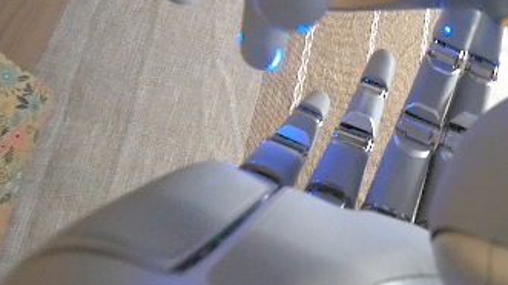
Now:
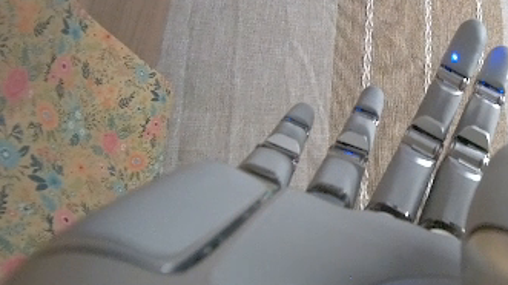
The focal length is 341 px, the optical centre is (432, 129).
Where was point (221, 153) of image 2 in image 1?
[105, 174]
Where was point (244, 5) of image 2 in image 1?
[165, 12]
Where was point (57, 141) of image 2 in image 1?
out of view
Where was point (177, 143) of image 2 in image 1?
[47, 157]
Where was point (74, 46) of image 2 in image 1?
out of view
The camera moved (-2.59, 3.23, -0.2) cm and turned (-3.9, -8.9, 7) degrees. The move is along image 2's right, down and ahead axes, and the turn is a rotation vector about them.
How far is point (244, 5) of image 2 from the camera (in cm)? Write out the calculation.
In image 1: (165, 12)
Lens distortion: small, but non-square pixels can throw off triangulation
Depth by eye ≈ 51.2 cm
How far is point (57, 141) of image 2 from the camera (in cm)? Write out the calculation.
In image 1: out of view, so can't triangulate
Depth by eye ≈ 26.8 cm
